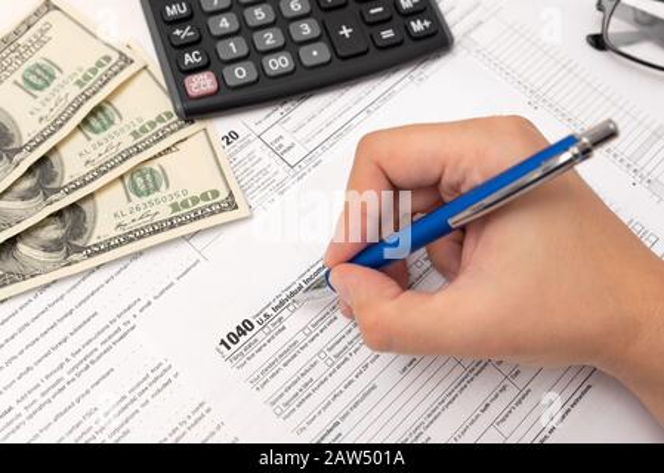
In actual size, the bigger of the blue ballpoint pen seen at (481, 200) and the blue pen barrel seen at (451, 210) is the blue ballpoint pen.
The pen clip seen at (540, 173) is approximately 0.5 cm in width.
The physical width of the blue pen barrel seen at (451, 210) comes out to 1.0 cm.
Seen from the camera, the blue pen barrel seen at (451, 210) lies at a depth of 41.8 cm.
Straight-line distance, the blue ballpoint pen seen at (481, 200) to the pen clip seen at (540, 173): 2.6 cm.
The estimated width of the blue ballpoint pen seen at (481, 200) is 0.9 cm.
